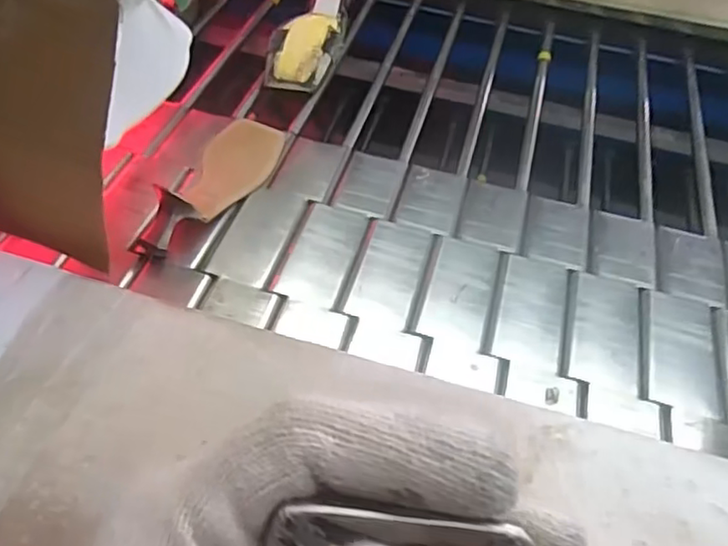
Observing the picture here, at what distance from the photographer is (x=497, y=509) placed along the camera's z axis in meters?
0.15

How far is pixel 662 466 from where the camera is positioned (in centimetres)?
43.8

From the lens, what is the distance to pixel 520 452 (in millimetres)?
423

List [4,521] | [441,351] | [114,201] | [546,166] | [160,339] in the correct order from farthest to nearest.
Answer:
[546,166]
[114,201]
[441,351]
[160,339]
[4,521]

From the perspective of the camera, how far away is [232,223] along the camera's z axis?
61.1cm

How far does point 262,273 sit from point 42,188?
0.20 metres

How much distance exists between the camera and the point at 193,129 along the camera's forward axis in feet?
2.37

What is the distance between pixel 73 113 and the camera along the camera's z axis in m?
0.41

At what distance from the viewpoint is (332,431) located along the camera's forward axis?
152mm

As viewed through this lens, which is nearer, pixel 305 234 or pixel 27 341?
pixel 27 341

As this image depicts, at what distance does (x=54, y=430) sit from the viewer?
401mm

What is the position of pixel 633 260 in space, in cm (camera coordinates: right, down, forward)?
(25.6, -1.2, 65.2)

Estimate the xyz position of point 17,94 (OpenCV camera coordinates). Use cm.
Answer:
(-22.5, -11.5, 40.9)

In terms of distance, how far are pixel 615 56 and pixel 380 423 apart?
3.151 feet

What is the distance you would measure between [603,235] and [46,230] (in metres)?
0.51

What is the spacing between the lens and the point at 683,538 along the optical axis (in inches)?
15.91

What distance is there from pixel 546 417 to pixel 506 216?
26.9 centimetres

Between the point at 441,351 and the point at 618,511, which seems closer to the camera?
the point at 618,511

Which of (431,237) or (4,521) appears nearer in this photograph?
(4,521)

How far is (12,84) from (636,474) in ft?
1.54

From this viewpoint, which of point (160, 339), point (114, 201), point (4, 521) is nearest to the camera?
point (4, 521)

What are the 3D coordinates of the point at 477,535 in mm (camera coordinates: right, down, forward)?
(26, 60, 152)

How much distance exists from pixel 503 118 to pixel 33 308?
836 millimetres
